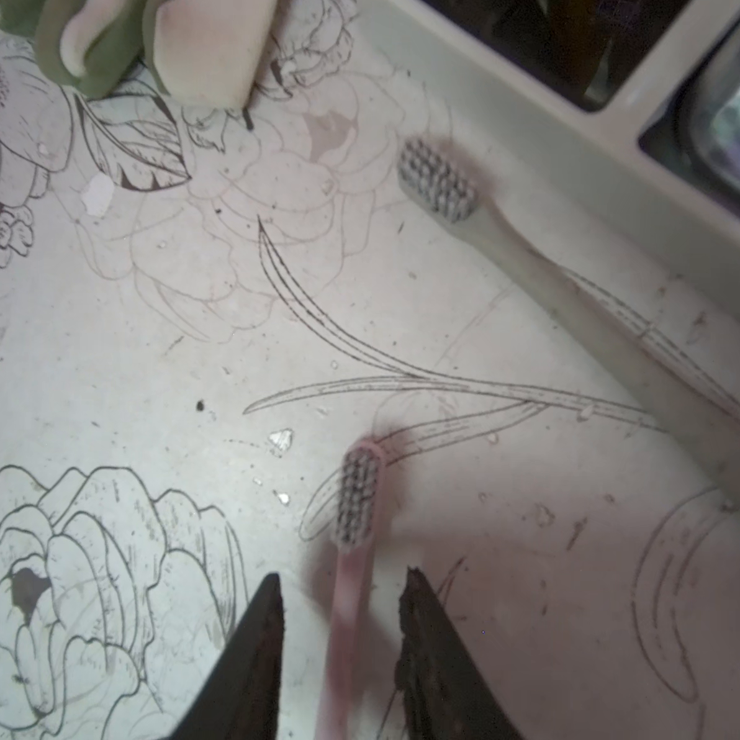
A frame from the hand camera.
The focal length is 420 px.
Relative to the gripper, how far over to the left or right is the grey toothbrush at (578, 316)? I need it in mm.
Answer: Right by 51mm
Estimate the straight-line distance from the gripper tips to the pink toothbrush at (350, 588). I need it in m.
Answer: 0.006m
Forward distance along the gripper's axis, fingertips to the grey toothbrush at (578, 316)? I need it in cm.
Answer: 2.4cm
